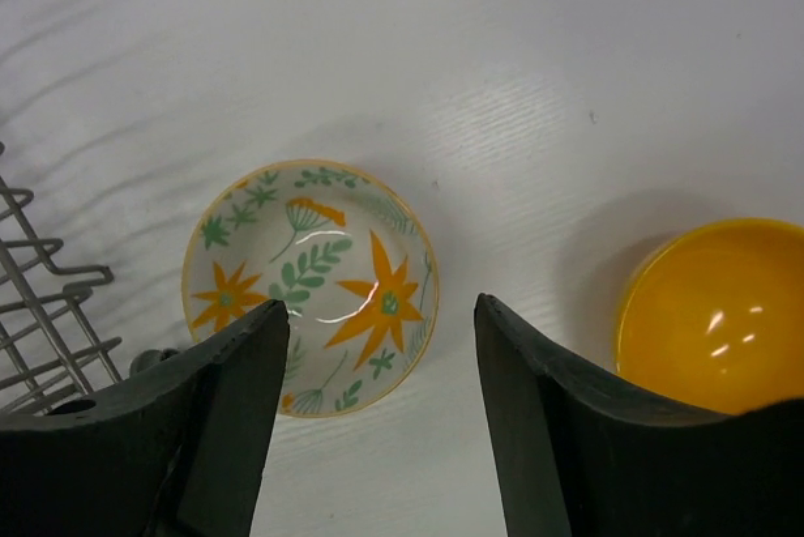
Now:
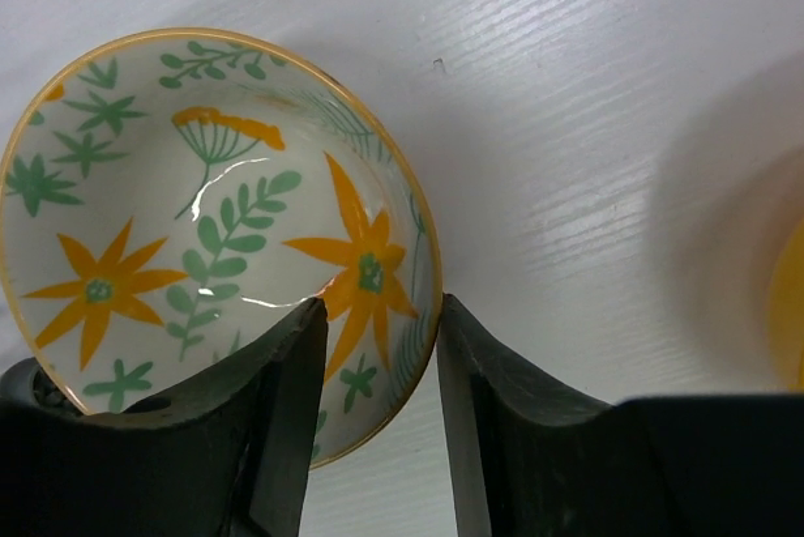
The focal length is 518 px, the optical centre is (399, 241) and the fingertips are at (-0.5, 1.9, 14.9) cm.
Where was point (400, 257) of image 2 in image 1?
[413, 289]
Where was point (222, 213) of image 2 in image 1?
[299, 262]
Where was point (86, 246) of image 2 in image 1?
[224, 271]
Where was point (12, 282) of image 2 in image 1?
[188, 287]
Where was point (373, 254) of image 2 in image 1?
[392, 291]
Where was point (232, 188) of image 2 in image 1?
[308, 247]
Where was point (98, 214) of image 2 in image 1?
[233, 253]
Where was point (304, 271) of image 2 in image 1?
[346, 301]
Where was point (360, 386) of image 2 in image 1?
[384, 364]
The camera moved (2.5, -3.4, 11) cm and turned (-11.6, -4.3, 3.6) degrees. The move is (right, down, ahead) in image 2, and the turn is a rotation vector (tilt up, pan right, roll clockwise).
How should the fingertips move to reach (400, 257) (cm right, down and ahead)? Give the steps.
In image 1: (413, 289)
Lens distortion: small
With the camera's turn undone = (413, 289) rotated by (11.6, 4.3, -3.6) degrees = (452, 182)
Shift in y = 182 - 257 = -75 px
Pixels from centre = 182 - 241 = -59 px
Depth = (focal length * move down - pixels from centre * move ahead) / shift = (518 * (-3.4) - (-59) * 11) / (-75) = (-1761.2 - (-649)) / (-75) = -1112.2 / (-75) = 14.8 cm
Right of the camera = (x - centre x) * depth / focal length = (400 - 399) * 14.8 / 518 = 0.0 cm
Down from the camera = (y - centre y) * depth / focal length = (257 - 241) * 14.8 / 518 = 0.5 cm
Offset = (right, down, depth) - fingertips = (0.0, 0.5, 14.8) - (-0.5, 1.9, 14.9) = (0.5, -1.4, -0.1) cm
Between the fingers? maybe
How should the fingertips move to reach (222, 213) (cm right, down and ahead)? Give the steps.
In image 1: (299, 262)
Lens distortion: small
With the camera's turn undone = (299, 262) rotated by (11.6, 4.3, -3.6) degrees = (336, 162)
Shift in x = 336 - 222 = 114 px
Pixels from centre = 336 - 399 = -63 px
Depth = (focal length * move right - pixels from centre * move ahead) / shift = (518 * 2.5 - (-63) * 11) / 114 = (1295 - (-693)) / 114 = 1988 / 114 = 17.4 cm
Right of the camera = (x - centre x) * depth / focal length = (222 - 399) * 17.4 / 518 = -5.9 cm
Down from the camera = (y - centre y) * depth / focal length = (213 - 241) * 17.4 / 518 = -0.9 cm
Offset = (right, down, depth) - fingertips = (-5.9, -0.9, 17.4) - (-0.5, 1.9, 14.9) = (-5.4, -2.8, 2.5) cm
Between the fingers? no
